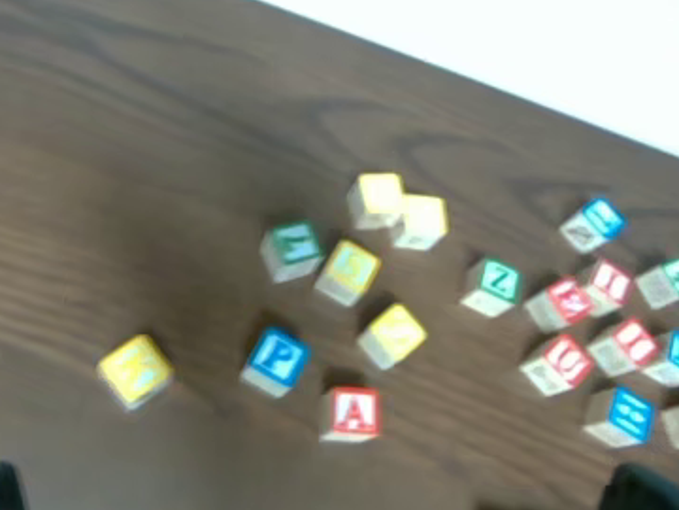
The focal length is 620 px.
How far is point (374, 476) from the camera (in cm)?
40.4
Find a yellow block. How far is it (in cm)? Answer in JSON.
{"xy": [398, 331], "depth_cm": 41.3}
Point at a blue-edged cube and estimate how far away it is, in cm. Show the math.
Pixel: (619, 416)
Opposite edges: (612, 446), (627, 390)
Size in pixels = √((627 − 612)² + (446 − 390)²) = 58 px
Actual size ≈ 4.4 cm
Distance = focal length × actual size / size in pixels = 620 × 4.4 / 58 = 47.0 cm
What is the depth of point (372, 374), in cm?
43.0
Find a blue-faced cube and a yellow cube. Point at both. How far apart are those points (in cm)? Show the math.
Blue-faced cube: pixel (280, 356), depth ≈ 38.6 cm
Yellow cube: pixel (134, 369), depth ≈ 36.1 cm
Gap in the image plane ≈ 8.5 cm
Depth gap = 38.6 − 36.1 = 2.5 cm
Distance = √(gap in the image plane² + depth gap²) = √(8.5² + 2.5²) = 8.9 cm
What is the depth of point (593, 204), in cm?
50.1
